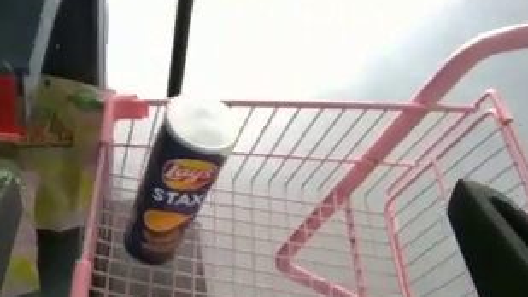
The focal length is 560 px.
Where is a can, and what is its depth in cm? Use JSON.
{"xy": [197, 135], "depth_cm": 48.4}
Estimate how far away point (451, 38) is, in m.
2.134
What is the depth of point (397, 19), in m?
2.151
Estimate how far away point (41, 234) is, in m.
0.739
